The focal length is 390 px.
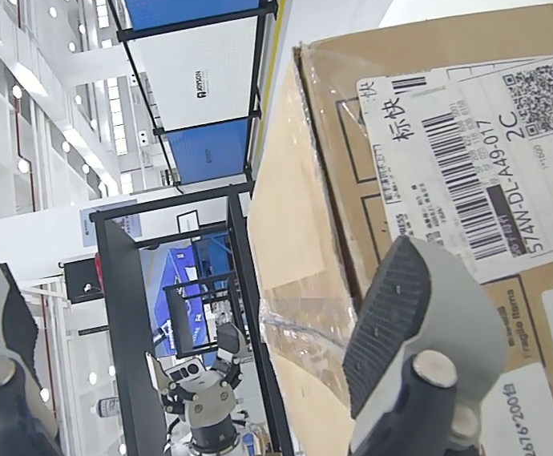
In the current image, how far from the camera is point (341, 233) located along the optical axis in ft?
0.471

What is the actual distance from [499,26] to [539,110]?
0.037 metres

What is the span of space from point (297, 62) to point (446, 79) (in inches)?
2.20

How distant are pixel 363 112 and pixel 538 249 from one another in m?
0.078

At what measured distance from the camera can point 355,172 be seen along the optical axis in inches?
5.61

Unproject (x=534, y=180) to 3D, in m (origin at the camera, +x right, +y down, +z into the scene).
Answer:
(0.093, -0.017, 0.151)

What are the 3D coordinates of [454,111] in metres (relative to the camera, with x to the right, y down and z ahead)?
(0.065, -0.042, 0.151)

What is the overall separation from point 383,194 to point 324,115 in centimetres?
3.5

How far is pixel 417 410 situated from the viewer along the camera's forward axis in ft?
0.228

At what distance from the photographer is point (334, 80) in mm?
146

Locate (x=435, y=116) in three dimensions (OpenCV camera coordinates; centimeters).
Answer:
(5.8, -4.0, 14.9)

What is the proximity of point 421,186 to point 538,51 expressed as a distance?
0.077m

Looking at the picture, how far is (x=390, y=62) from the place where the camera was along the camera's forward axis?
0.494ft

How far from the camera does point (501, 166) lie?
15.0 cm

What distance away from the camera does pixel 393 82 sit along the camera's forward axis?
0.149 m

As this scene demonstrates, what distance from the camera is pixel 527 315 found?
0.468ft

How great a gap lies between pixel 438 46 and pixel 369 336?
0.392ft

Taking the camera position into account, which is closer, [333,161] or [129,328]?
[333,161]

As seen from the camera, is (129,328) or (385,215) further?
(129,328)

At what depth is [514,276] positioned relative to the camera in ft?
0.473

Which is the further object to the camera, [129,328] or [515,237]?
[129,328]
